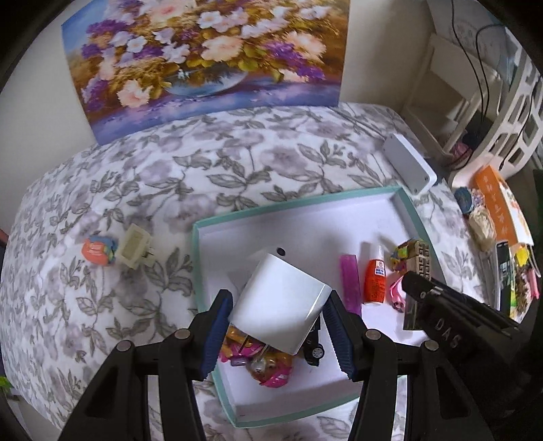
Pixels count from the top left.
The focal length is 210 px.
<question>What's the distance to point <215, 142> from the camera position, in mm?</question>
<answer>322 millimeters.</answer>
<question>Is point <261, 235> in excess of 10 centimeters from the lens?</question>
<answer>Yep.</answer>
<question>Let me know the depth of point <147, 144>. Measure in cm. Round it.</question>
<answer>33 centimeters.</answer>
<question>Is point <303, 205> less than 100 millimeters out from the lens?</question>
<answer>Nope.</answer>
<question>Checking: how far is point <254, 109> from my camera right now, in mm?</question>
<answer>370 millimeters.</answer>
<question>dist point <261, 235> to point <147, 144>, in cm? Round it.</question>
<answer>31 centimeters.</answer>
